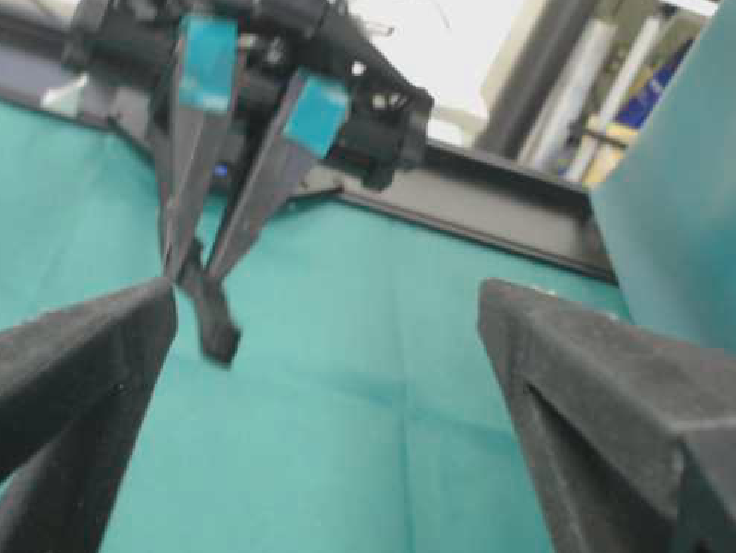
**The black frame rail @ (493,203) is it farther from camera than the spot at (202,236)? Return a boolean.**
true

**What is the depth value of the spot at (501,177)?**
89.3 centimeters

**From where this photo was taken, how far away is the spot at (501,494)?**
59.4 centimeters

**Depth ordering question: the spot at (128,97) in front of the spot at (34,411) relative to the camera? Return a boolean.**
false

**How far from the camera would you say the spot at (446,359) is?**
67.5 centimeters

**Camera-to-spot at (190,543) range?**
48.7 centimeters

